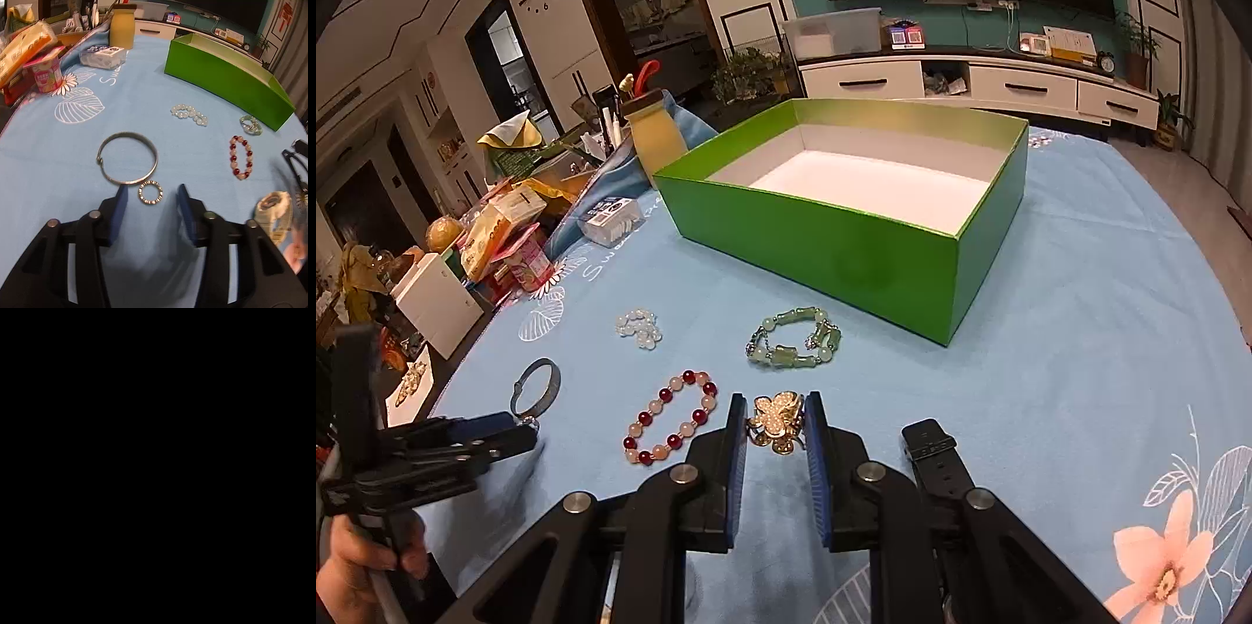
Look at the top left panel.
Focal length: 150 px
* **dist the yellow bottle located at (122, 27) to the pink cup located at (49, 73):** 8.9 inches.
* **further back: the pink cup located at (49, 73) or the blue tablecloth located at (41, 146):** The pink cup.
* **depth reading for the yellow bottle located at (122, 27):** 9.9 inches.
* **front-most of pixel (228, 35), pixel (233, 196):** Pixel (233, 196).
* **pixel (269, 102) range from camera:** 7.7 inches.
